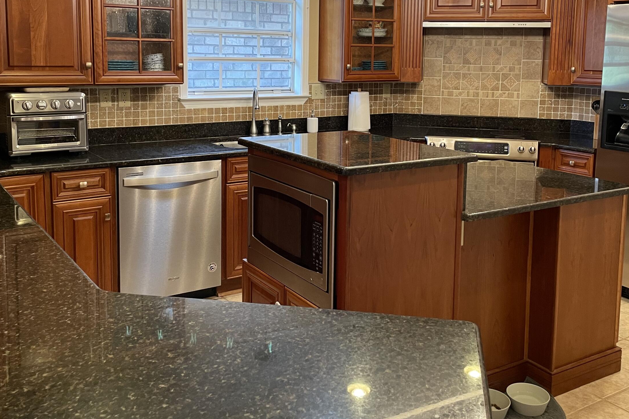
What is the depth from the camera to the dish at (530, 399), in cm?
276.4
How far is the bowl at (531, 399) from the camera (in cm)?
276.4
